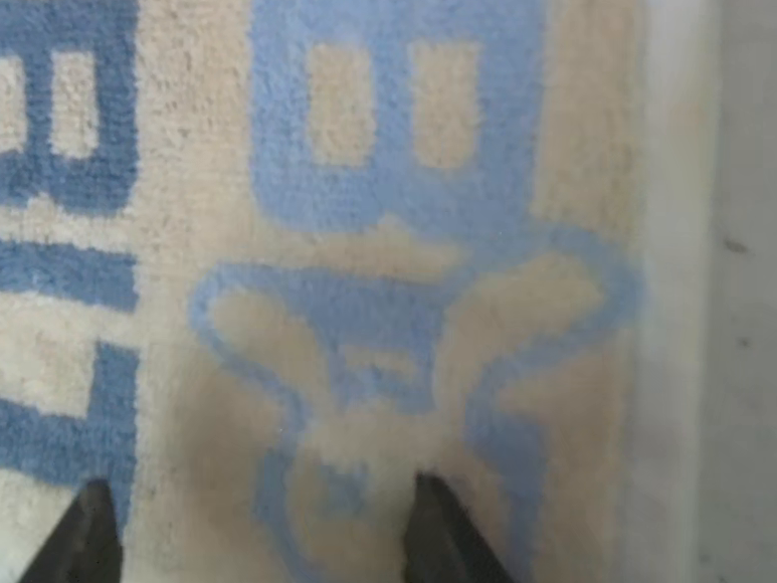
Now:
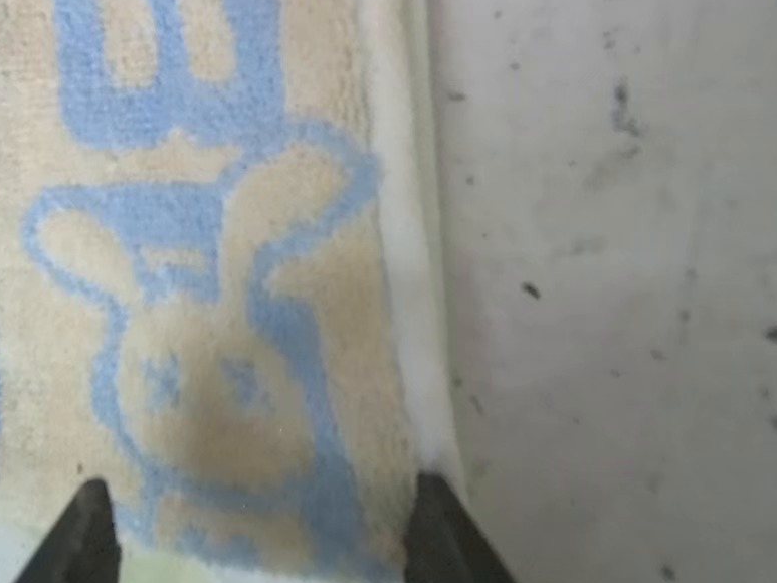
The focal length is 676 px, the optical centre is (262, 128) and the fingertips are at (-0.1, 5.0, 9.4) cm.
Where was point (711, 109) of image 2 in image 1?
out of view
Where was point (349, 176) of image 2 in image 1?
[609, 292]
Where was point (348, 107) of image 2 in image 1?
[620, 215]
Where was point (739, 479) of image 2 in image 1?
out of view
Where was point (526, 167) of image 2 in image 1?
out of view
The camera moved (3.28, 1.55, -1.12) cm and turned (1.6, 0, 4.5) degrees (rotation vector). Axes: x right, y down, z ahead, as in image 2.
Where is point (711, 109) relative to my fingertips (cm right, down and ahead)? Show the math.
Same point in image 1: out of view, so can't triangulate
Depth by eye ≈ 8.4 cm
Right of the camera = (x - centre x) · depth / focal length = (711 - 262) · 8.4 / 676 = 5.6 cm
Down from the camera = (y - centre y) · depth / focal length = (109 - 128) · 8.4 / 676 = -0.2 cm
Offset = (right, down, depth) - fingertips = (5.6, -0.2, 8.4) - (-0.1, 5.0, 9.4) = (5.7, -5.2, -1.0) cm
If I closed now, would that point be between the fingertips? no
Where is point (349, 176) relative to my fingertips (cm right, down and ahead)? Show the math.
Same point in image 1: (609, 292)
Lens distortion: small
Without the rotation = (609, 292) rotated by (-1.6, 0, -4.5) degrees = (624, 284)
Parallax in x = 624 - 349 = 275 px
Pixels from centre = 624 - 262 = 362 px
Depth = (focal length · move right - pixels from centre · move ahead) / parallax = (676 · 3.28 - 362 · (-1.12)) / 275 = (2217.28 - (-405.44)) / 275 = 2622.72 / 275 = 9.5 cm
Right of the camera = (x - centre x) · depth / focal length = (349 - 262) · 9.5 / 676 = 1.2 cm
Down from the camera = (y - centre y) · depth / focal length = (176 - 128) · 9.5 / 676 = 0.7 cm
Offset = (right, down, depth) - fingertips = (1.2, 0.7, 9.5) - (-0.1, 5.0, 9.4) = (1.3, -4.3, 0.1) cm
If I closed now, would that point be between the fingertips? no
